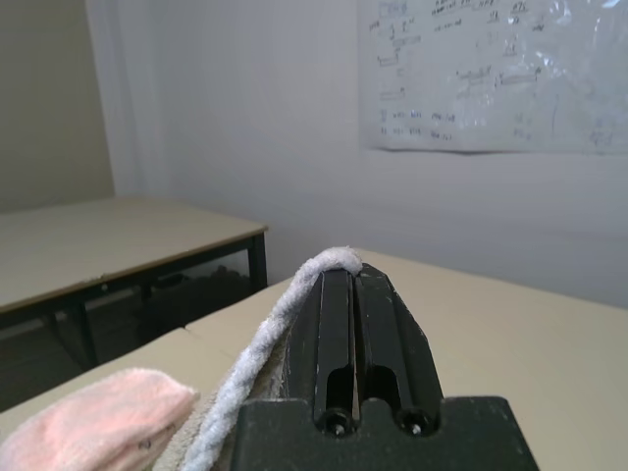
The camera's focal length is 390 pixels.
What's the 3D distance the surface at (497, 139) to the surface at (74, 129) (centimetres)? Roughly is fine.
210 centimetres

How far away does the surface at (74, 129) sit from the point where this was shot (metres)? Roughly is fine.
2.10 metres

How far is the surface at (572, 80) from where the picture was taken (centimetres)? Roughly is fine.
98 centimetres

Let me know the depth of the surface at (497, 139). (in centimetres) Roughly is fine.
112 centimetres

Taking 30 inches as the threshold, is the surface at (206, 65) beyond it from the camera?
yes

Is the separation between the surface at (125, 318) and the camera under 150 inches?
yes

